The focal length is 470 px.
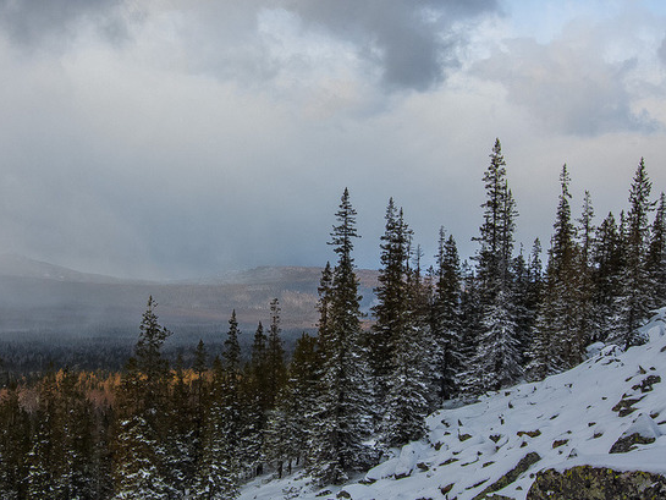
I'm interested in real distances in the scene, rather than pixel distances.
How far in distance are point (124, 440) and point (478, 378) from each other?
86.4 feet

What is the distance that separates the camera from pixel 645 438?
11646mm

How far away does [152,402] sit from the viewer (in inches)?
1247

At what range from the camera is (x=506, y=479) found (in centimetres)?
1385

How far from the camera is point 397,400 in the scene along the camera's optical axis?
2808 cm

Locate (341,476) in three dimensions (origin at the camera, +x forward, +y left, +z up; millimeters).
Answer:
(28081, -468, -13493)

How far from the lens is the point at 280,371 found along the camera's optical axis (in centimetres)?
5805

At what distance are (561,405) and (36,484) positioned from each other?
4056 centimetres

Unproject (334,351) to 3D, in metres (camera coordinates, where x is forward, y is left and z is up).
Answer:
(29.26, -0.03, -6.32)

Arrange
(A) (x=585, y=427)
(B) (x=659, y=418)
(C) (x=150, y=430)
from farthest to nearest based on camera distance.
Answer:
(C) (x=150, y=430) > (A) (x=585, y=427) > (B) (x=659, y=418)

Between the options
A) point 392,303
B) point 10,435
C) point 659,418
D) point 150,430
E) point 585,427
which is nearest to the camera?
point 659,418

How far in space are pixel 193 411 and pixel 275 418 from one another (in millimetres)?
9332

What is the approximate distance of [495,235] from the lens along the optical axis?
4375 centimetres

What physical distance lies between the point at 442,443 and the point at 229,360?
101ft

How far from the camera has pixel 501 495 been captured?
12.0m

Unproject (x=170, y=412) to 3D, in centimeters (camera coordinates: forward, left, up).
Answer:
(4218, 1479, -1482)

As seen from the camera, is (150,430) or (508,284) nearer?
(150,430)

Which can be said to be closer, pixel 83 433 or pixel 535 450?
pixel 535 450

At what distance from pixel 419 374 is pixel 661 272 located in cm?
4355

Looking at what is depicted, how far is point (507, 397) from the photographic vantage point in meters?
30.2

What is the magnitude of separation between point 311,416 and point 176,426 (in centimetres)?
1984

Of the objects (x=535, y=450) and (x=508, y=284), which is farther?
(x=508, y=284)

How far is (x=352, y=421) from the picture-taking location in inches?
1140
